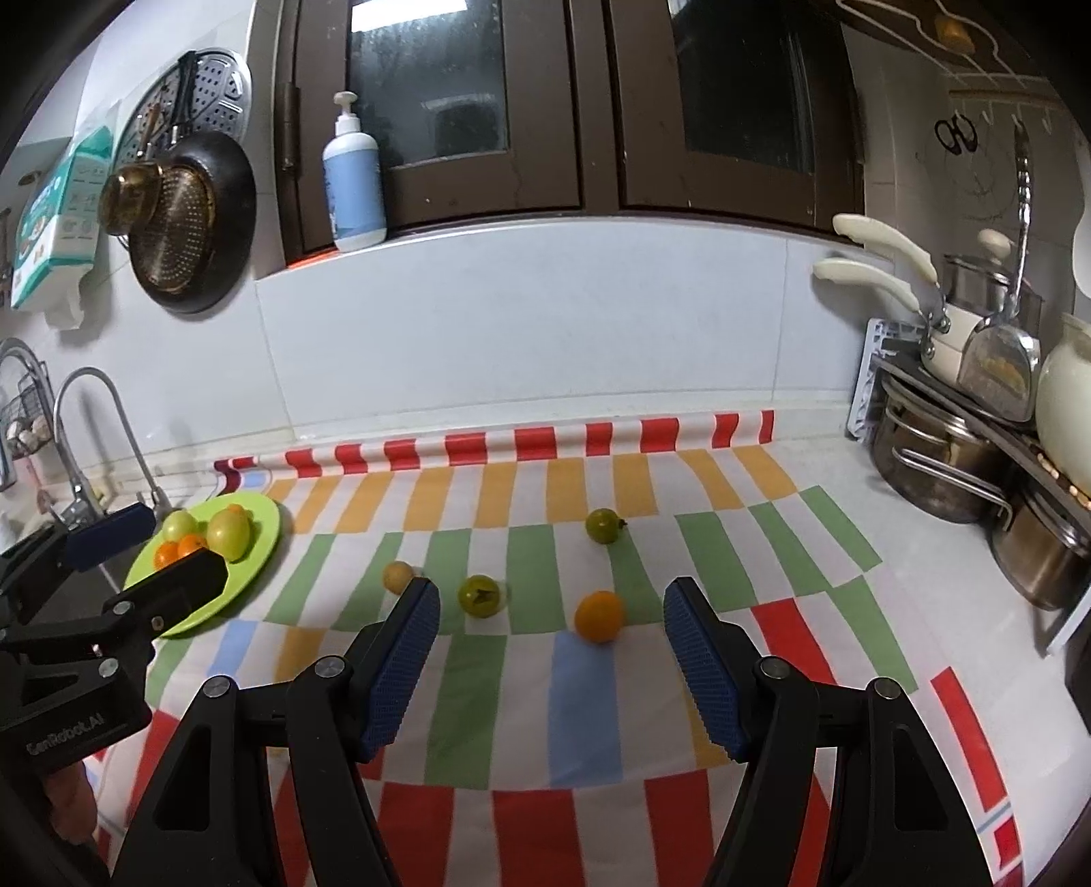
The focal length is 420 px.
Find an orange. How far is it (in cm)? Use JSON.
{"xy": [600, 614], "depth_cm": 25.0}
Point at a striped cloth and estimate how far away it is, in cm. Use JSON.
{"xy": [543, 756], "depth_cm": 19.2}
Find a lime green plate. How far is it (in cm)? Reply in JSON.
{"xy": [263, 510], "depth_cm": 37.5}
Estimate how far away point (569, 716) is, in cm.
21.4
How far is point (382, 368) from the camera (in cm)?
42.2
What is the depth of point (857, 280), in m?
0.330
